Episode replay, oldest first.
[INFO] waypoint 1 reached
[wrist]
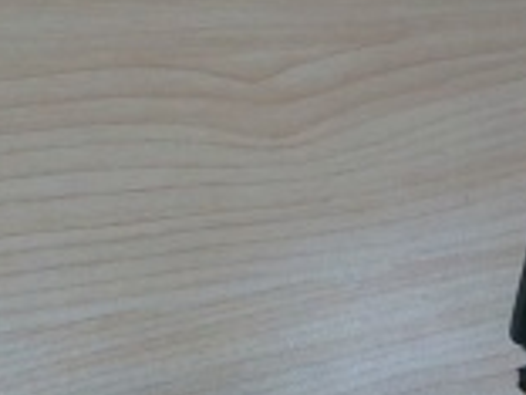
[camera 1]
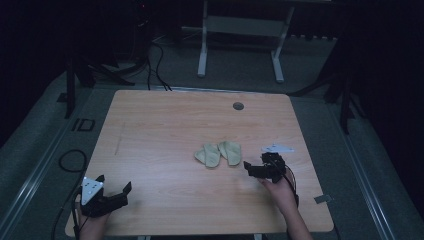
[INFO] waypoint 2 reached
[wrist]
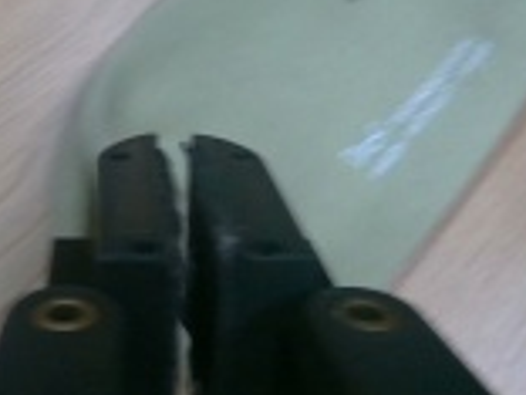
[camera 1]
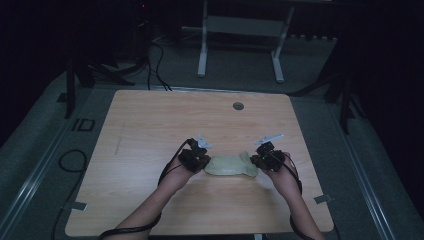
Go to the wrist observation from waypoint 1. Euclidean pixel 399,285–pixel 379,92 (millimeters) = 75
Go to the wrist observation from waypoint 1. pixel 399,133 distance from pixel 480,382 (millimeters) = 79
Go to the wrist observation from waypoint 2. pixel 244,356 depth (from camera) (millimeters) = 83
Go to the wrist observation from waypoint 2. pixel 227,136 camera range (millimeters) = 169
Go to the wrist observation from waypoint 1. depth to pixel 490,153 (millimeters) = 220
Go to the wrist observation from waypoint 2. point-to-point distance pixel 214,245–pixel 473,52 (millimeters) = 124
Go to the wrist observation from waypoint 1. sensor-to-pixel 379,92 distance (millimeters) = 232
